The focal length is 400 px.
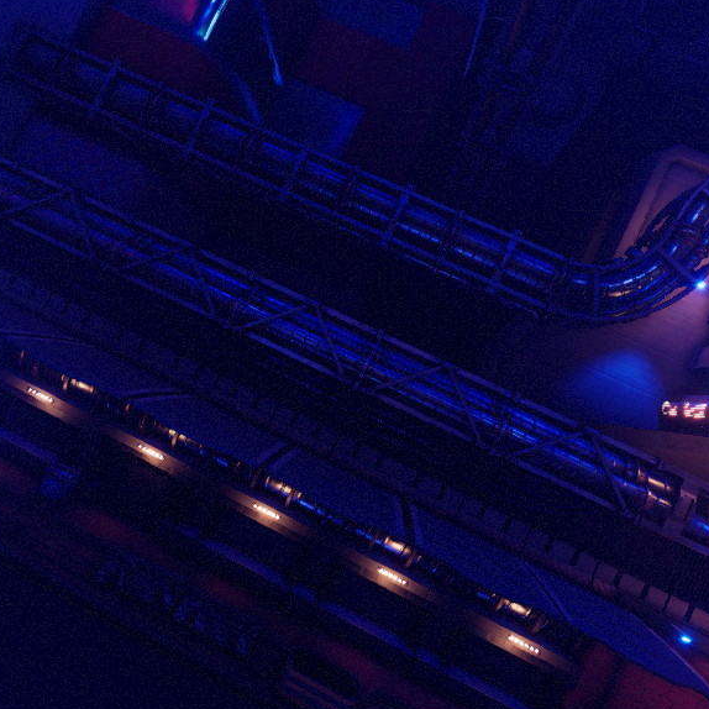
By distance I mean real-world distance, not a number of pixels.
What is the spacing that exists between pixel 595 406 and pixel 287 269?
69.0 ft

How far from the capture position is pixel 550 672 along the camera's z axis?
1375 cm

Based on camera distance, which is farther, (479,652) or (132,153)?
(132,153)

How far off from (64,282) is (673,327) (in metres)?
31.2

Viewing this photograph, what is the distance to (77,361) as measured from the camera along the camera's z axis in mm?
12073

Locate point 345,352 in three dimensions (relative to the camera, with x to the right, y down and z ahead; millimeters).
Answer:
(-310, -59, 13644)

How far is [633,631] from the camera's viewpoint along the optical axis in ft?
36.4

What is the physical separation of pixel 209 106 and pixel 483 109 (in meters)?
13.8

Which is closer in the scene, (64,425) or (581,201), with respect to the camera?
(64,425)

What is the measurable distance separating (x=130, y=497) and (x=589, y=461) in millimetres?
17392

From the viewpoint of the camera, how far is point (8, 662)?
881cm

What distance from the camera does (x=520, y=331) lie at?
2315 centimetres

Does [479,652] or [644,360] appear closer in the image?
[479,652]

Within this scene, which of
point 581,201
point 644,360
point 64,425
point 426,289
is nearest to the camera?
point 64,425

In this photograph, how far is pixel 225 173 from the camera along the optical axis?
19.0 metres

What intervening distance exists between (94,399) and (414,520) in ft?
43.8

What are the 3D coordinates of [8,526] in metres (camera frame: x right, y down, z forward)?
(-10.79, 5.38, 12.34)

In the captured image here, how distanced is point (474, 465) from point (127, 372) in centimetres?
1260

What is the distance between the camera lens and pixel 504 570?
1123 cm

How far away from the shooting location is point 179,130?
743 inches

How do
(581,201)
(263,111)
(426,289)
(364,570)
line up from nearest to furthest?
(364,570) < (263,111) < (426,289) < (581,201)

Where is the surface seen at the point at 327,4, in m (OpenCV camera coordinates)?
(-1.93, -25.72, 29.31)

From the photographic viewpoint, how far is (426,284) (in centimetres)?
3655
